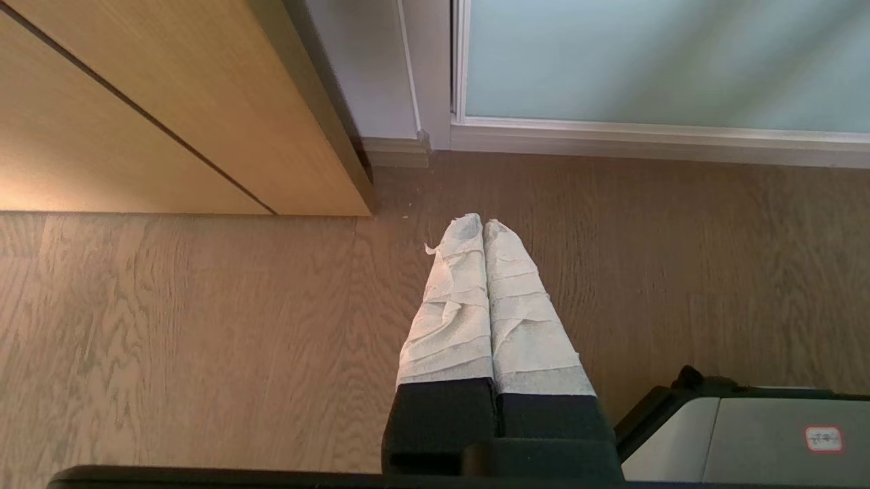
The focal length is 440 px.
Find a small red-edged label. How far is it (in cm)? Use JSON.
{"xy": [823, 435], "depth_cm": 41.5}
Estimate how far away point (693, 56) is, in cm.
52.8
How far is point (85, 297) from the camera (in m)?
0.71
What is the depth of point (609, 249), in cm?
72.4
